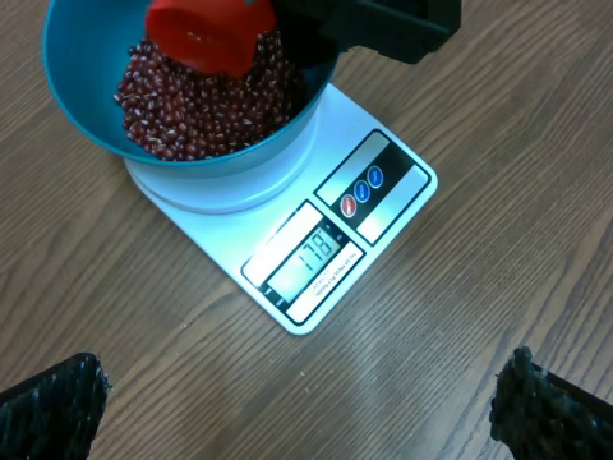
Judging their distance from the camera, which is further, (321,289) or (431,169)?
(431,169)

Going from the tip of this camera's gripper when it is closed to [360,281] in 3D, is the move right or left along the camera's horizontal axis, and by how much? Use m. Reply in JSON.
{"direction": "right", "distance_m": 0.039}

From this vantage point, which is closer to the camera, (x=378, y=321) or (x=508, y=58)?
(x=378, y=321)

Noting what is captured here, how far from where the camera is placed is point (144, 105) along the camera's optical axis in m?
0.270

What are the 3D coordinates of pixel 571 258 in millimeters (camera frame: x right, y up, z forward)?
(189, -21, 292)

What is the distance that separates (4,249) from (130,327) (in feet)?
0.381

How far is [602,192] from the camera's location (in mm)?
304

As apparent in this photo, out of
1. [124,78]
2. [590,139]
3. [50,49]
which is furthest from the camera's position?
[590,139]

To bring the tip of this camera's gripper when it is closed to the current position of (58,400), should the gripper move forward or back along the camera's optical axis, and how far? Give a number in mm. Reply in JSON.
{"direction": "back", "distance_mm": 17}

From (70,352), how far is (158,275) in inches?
3.09

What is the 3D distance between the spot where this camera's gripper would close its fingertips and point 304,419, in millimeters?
197

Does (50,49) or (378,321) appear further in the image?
(378,321)

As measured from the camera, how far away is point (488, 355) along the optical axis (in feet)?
0.911

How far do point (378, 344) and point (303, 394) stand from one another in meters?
0.060

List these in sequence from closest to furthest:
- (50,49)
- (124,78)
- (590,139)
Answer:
(50,49), (124,78), (590,139)

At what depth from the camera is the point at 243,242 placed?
0.279m

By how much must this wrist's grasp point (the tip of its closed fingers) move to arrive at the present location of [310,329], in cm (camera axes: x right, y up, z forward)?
(0.4, -3.1, 17.6)

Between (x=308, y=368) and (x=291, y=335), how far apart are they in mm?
25

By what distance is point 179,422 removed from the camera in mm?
272

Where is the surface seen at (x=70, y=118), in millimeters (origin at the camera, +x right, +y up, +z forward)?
(-121, 57, 212)

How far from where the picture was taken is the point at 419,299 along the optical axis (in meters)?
0.288

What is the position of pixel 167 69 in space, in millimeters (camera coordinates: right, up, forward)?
(-91, 105, 272)

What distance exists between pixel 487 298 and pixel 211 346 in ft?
0.635

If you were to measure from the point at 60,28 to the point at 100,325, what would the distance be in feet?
0.624

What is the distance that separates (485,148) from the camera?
315 mm

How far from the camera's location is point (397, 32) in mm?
146

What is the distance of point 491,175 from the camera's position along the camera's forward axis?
0.309 meters
